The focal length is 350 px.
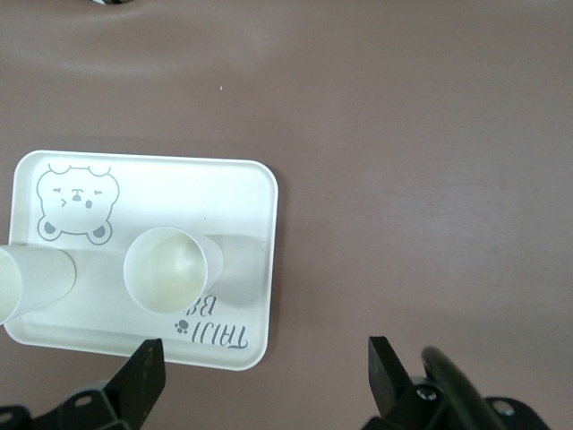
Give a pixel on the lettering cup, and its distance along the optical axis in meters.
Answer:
(169, 269), 0.379 meters

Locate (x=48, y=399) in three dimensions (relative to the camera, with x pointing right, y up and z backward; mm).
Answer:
(-276, -211, -395)

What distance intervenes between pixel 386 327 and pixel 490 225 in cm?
14.8

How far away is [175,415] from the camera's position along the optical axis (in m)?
0.378

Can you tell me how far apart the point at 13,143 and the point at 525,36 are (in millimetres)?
583

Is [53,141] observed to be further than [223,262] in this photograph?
Yes

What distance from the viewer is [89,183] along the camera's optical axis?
0.397 metres

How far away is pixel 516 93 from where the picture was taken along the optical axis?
1.147ft

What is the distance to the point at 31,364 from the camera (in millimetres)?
399

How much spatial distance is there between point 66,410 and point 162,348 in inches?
2.01

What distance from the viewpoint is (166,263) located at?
37.8 cm

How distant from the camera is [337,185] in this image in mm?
367

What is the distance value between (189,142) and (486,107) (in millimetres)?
317

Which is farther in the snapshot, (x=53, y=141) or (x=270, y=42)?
(x=53, y=141)

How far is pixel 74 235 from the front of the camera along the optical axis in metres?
0.398

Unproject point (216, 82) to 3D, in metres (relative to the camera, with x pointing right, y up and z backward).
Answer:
(-0.081, 0.149, -0.385)

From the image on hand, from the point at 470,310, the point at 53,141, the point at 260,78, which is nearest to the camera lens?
the point at 470,310

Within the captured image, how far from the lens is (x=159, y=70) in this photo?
39.3 cm
